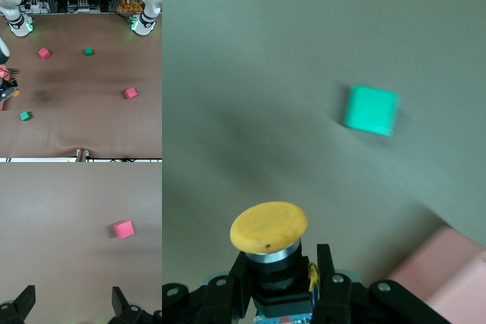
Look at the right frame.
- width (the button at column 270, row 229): 40 mm
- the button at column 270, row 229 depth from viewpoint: 132 mm
